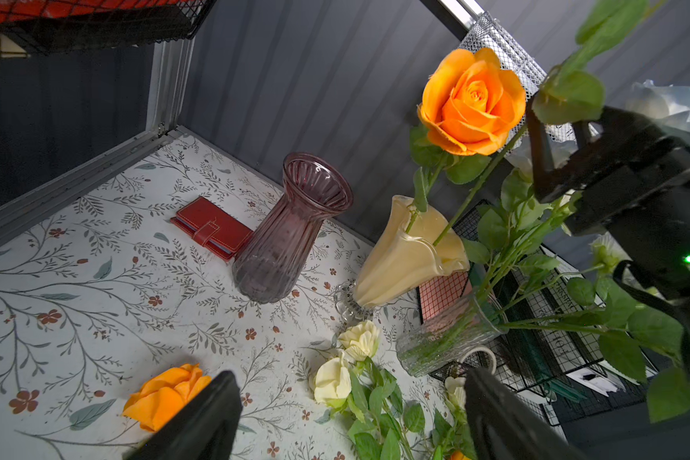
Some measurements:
> how much do we shift the wrist sideways to center the fingers on the white rose seen at (359, 340)
Answer in cm.
right by 1.6
> how much do we shift the wrist sideways to center the fingers on the purple vase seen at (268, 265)
Answer in cm.
left by 11.3
